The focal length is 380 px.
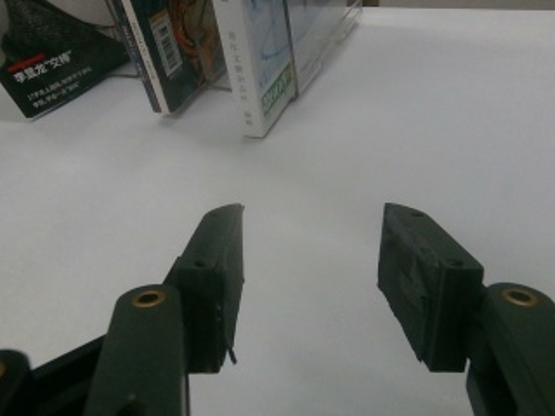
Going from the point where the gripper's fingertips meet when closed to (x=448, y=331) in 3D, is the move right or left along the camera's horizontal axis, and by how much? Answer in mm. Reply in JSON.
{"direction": "right", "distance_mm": 25}

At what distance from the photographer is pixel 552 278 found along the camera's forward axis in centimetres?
16.1

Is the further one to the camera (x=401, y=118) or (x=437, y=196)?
(x=401, y=118)

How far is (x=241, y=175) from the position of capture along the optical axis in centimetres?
23.6

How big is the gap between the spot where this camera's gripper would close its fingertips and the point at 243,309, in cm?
7.8

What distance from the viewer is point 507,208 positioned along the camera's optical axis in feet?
0.61

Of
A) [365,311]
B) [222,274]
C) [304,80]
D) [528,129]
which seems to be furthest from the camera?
[304,80]

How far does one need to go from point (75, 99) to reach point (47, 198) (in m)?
0.13

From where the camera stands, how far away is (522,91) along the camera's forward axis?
24.7 centimetres

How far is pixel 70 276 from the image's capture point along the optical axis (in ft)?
0.67

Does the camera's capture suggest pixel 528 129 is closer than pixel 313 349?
No

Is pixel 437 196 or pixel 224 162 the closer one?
pixel 437 196

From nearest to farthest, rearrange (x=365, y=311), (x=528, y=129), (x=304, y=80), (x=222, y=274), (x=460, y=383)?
(x=222, y=274) → (x=460, y=383) → (x=365, y=311) → (x=528, y=129) → (x=304, y=80)

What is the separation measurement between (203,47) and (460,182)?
0.693ft

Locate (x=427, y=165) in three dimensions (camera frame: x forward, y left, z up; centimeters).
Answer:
(21.6, -8.6, 2.4)

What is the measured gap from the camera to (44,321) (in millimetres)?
189

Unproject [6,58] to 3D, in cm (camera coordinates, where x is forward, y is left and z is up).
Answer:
(28.9, 21.0, 11.6)

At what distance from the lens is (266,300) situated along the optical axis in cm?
17.6

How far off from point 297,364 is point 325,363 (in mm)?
11

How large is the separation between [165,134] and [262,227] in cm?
12.5

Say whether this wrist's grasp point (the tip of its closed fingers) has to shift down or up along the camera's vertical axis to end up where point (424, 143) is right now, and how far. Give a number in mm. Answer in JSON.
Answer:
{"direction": "up", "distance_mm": 48}

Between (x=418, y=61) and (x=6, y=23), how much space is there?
1.021 ft

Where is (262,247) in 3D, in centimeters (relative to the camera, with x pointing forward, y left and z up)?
(19.7, 0.8, -2.0)

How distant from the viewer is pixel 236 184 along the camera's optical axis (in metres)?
0.23

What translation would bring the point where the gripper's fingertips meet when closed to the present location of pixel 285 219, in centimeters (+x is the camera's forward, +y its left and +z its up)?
(9.5, 0.5, 0.3)

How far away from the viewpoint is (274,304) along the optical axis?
0.17m

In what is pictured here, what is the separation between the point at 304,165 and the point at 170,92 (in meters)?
0.12
